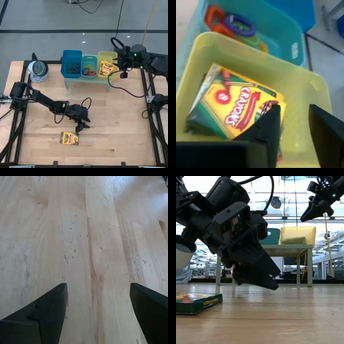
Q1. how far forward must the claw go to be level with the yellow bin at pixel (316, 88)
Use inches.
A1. Around 5.3 in

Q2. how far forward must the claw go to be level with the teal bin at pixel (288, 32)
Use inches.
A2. Around 8.1 in

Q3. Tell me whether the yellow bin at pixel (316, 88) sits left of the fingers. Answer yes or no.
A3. No

